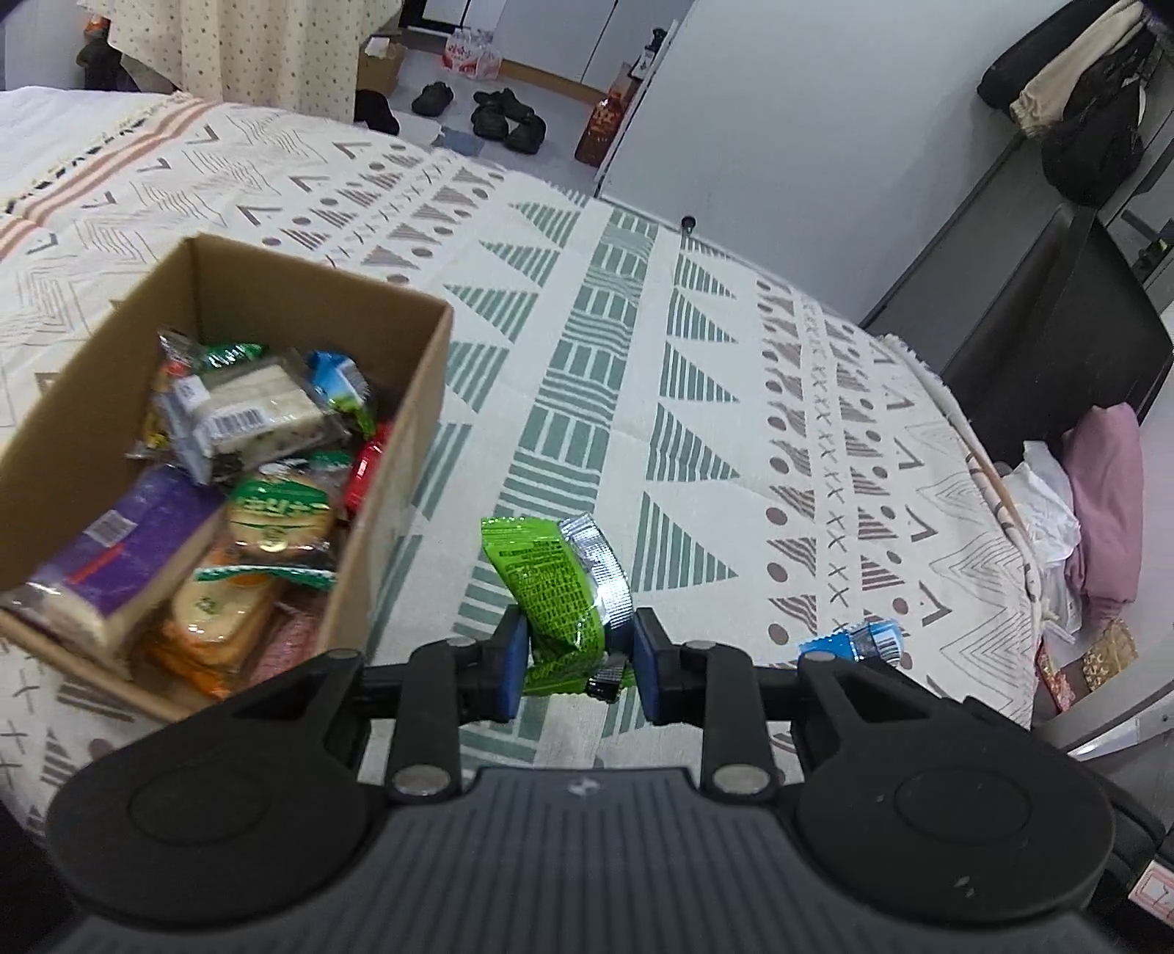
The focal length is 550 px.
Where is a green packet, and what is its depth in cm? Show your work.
Position in the image: (560, 571)
Opposite edges: (521, 609), (625, 579)
Size in the image = √((625 − 521)² + (609 − 579)²) = 108 px
Real size ≈ 2.9 cm
Distance = focal length × real size ÷ size in the image = 550 × 2.9 ÷ 108 = 14.8 cm
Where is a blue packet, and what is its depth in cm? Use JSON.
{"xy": [336, 376], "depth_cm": 24.4}
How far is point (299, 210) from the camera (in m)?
0.392
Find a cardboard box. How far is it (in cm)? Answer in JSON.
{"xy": [376, 71], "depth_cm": 138.5}
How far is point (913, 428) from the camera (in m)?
0.500
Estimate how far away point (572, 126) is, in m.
1.817
